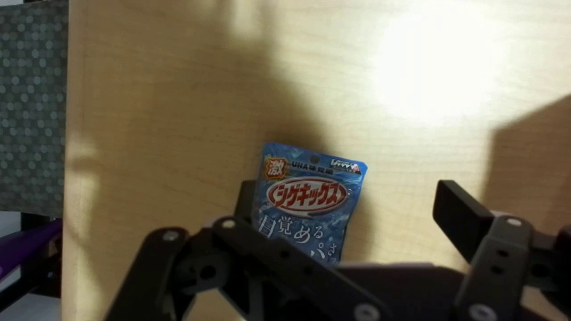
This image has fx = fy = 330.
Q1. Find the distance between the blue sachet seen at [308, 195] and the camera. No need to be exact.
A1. 27 centimeters

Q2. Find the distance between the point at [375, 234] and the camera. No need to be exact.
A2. 28 centimeters

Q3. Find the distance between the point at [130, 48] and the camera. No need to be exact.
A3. 27 centimeters

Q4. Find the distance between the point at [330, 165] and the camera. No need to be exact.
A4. 27 centimeters

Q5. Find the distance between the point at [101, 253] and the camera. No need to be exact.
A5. 30 centimeters

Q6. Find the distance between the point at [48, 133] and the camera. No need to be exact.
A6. 60 centimeters

